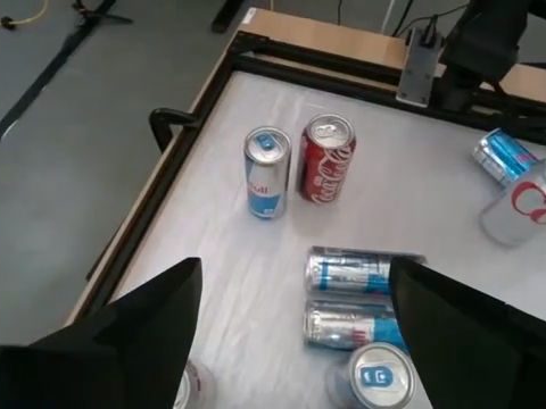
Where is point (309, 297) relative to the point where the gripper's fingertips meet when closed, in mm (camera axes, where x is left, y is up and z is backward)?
(-39, -93, -342)

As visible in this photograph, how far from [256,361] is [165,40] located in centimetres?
203.7

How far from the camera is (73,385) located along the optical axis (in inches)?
1.83

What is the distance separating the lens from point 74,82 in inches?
73.10

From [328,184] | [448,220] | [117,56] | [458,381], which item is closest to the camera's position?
[458,381]

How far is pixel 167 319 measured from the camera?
3.04 inches

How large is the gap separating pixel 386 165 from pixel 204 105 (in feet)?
0.982

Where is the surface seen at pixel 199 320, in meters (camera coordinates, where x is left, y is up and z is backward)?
(0.089, -0.141, -0.439)

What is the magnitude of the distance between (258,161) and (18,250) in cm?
141.2

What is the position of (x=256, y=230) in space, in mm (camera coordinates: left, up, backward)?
(23, -35, -498)

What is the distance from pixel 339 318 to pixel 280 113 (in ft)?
1.139

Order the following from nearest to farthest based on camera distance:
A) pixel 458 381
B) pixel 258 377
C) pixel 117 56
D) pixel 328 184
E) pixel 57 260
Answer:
pixel 458 381 < pixel 258 377 < pixel 328 184 < pixel 57 260 < pixel 117 56

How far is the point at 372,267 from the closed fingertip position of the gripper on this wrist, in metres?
0.334

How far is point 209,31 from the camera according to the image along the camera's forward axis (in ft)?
6.829

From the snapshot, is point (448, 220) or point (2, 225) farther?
point (2, 225)

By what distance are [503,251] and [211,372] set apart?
0.403 metres

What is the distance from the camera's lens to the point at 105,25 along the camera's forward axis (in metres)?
2.085

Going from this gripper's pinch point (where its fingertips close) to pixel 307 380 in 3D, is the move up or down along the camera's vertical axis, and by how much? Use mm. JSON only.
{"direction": "down", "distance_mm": 177}

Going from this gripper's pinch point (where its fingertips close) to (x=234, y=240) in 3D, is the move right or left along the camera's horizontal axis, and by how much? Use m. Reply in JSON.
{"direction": "left", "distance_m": 0.057}

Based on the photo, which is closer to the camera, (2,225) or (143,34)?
(2,225)

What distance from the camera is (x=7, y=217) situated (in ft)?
4.777

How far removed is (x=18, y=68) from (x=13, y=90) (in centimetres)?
16.0

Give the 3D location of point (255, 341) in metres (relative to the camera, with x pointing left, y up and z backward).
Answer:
(0.021, -0.161, -0.429)

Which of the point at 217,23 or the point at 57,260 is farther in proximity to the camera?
the point at 217,23

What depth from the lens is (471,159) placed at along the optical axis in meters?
0.565

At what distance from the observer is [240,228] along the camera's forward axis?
1.636 ft

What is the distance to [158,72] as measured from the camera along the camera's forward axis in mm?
1907
